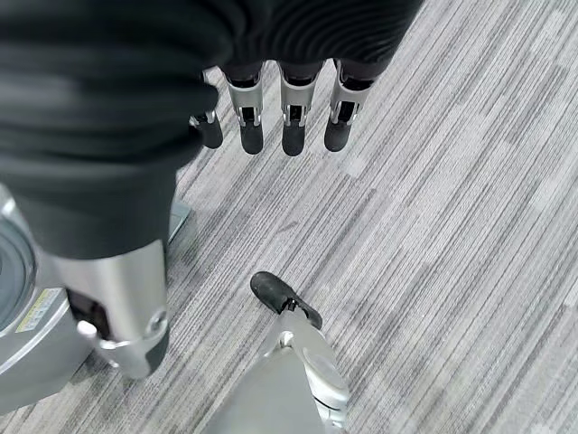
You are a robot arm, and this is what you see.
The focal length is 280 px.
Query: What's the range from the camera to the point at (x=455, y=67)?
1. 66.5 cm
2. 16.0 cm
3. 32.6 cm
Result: 1. 66.5 cm
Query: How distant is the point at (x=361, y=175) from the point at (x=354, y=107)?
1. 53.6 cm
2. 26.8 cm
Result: 1. 53.6 cm
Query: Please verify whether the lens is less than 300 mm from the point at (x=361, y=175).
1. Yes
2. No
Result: 2. No
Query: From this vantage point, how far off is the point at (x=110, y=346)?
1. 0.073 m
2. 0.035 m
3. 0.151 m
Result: 1. 0.073 m
